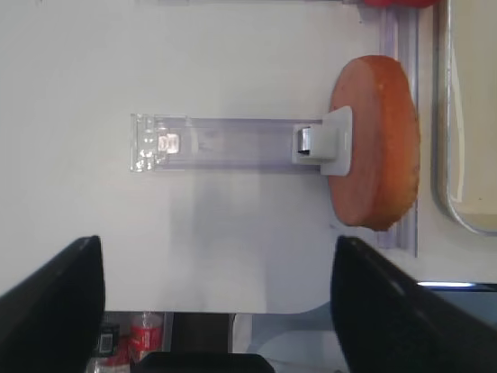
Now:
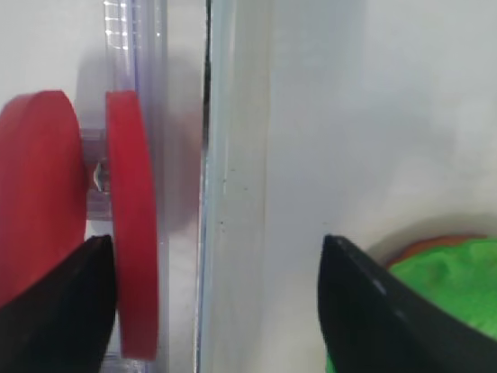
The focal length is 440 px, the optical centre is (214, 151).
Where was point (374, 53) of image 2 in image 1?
out of view
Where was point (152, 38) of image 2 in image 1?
out of view
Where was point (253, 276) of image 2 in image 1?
[469, 50]
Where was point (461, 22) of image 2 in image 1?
out of view
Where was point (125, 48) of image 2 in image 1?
out of view
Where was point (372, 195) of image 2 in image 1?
out of view
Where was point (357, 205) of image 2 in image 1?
out of view
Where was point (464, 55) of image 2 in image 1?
out of view
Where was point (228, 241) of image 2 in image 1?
[452, 21]
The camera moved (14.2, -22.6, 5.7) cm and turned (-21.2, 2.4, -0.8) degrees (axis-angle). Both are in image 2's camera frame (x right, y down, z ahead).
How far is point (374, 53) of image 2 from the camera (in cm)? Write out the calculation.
In image 1: out of view, so can't triangulate
Depth ≈ 16.9 cm
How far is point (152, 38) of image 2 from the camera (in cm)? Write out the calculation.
In image 1: out of view, so can't triangulate
Depth ≈ 16.3 cm
